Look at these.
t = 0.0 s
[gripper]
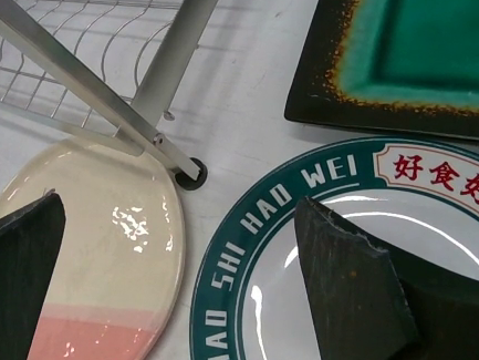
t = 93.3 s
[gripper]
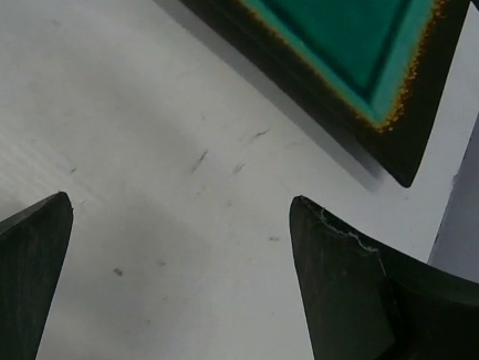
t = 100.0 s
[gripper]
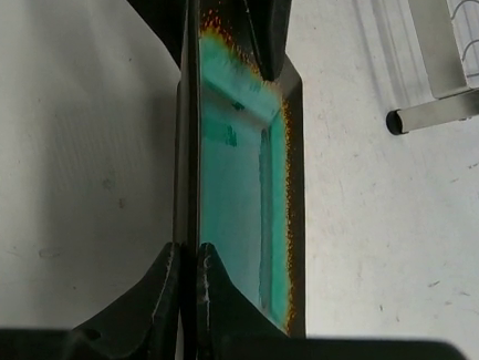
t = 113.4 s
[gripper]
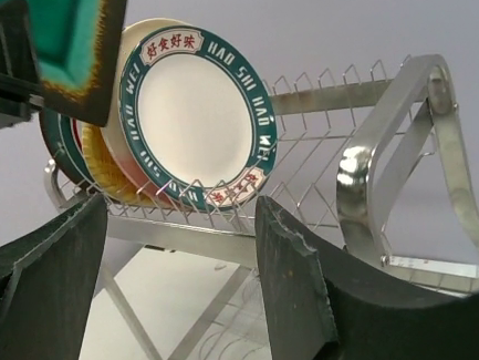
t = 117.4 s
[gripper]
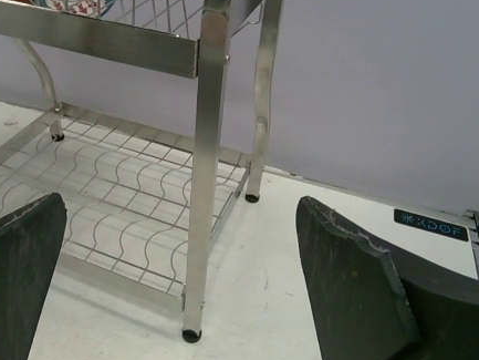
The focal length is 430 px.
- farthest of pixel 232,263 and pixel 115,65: pixel 115,65
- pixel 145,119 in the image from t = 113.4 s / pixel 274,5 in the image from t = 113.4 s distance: 30.0 cm
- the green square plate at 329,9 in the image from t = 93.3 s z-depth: 27.9 cm
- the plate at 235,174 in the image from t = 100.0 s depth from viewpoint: 17.7 cm
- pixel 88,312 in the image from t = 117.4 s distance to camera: 52.7 cm
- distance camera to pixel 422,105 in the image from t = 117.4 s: 66.3 cm
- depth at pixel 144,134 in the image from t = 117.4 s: 72.9 cm
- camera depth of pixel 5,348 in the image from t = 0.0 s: 10.2 cm
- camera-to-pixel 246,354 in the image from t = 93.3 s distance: 23.4 cm
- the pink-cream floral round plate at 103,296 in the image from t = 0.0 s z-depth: 30.6 cm
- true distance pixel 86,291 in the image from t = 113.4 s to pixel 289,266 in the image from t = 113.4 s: 6.2 cm
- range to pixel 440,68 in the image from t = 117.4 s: 62.3 cm
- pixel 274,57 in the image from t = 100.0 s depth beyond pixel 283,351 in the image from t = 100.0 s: 16.4 cm
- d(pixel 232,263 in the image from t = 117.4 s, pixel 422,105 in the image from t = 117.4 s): 36.3 cm
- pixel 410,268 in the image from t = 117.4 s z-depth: 9.0 cm
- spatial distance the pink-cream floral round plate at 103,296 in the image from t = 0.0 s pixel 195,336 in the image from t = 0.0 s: 8.9 cm
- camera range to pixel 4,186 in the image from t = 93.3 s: 17.3 cm
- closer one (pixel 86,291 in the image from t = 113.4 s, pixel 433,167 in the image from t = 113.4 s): pixel 86,291 in the image from t = 113.4 s
